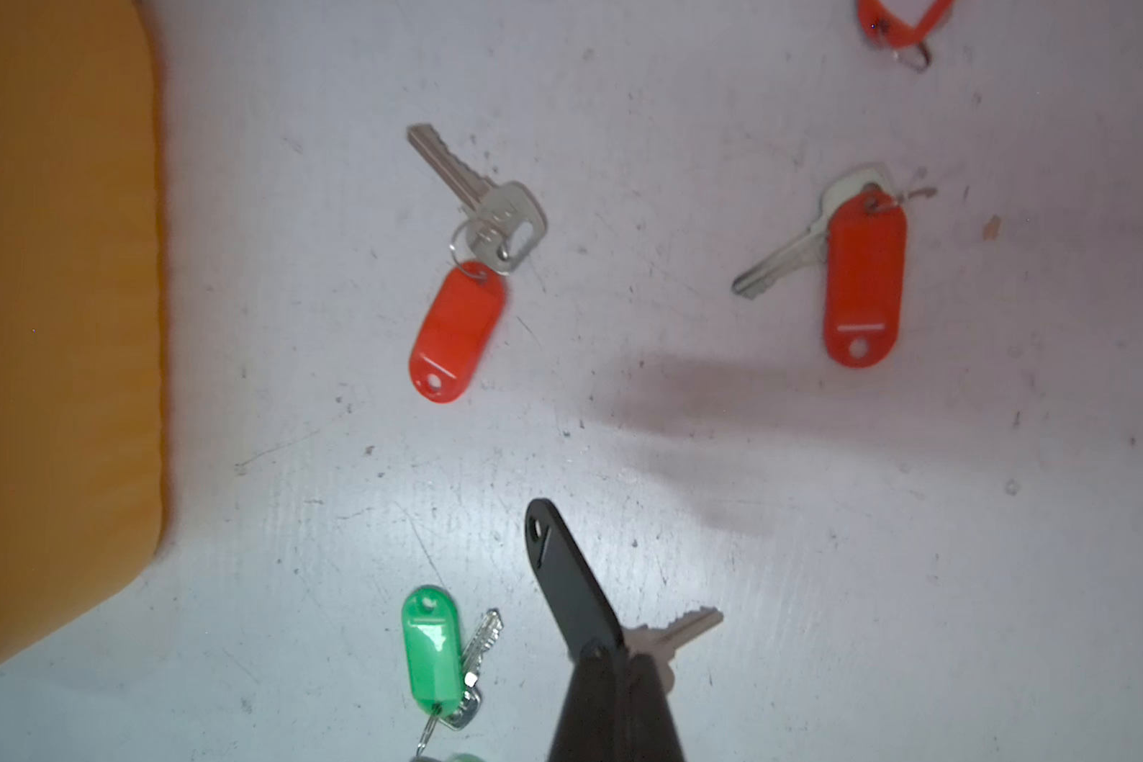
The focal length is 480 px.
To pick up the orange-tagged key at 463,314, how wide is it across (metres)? approximately 0.023 m
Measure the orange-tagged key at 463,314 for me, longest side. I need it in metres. approximately 0.049 m
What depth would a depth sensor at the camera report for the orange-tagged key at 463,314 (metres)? approximately 0.165 m
